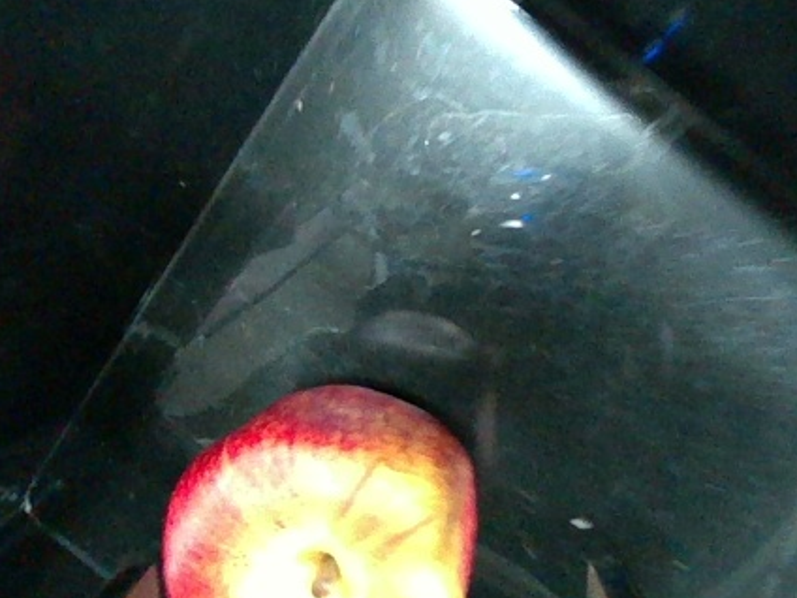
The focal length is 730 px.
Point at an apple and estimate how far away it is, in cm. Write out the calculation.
Position in the image: (318, 535)
Edges: (166, 526), (469, 573)
Span in the image = √((469 − 166)² + (573 − 526)²) = 307 px
Real span ≈ 7.0 cm
Distance = focal length × real span ÷ span in the image = 730 × 7.0 ÷ 307 = 16.6 cm
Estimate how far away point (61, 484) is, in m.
0.234
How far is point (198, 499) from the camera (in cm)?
16.0
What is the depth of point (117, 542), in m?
0.235
